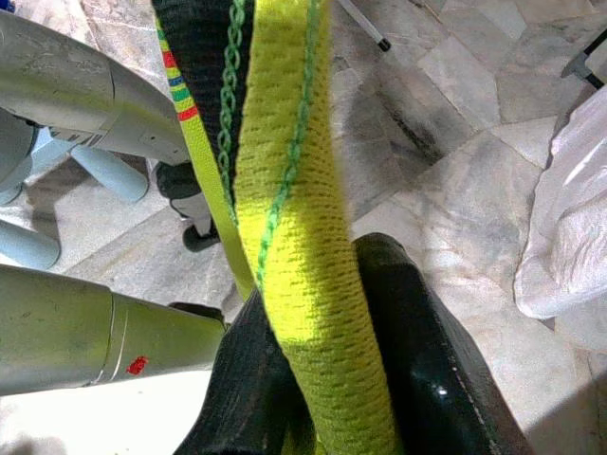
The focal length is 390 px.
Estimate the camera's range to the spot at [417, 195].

901 mm

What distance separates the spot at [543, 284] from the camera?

715 mm

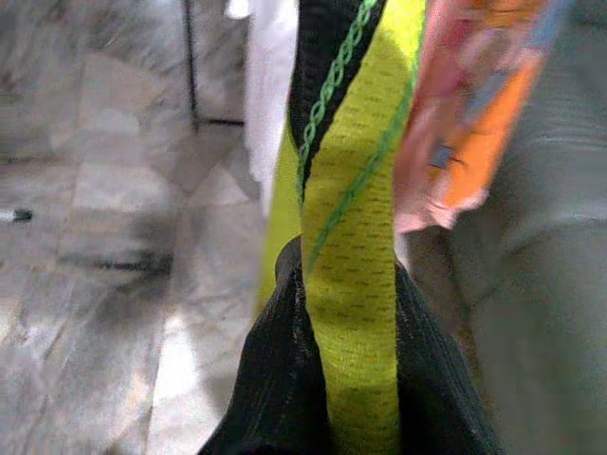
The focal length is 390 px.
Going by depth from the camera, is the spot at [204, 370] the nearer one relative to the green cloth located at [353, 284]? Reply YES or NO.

NO

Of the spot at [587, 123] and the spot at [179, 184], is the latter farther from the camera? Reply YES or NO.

YES

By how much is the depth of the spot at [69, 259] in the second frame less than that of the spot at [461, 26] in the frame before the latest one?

171 mm

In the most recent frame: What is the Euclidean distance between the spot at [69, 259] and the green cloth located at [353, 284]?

1004 mm

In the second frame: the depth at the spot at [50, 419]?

726 mm

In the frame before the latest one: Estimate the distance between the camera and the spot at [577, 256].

601 mm

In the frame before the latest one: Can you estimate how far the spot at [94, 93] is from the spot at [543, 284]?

777 mm

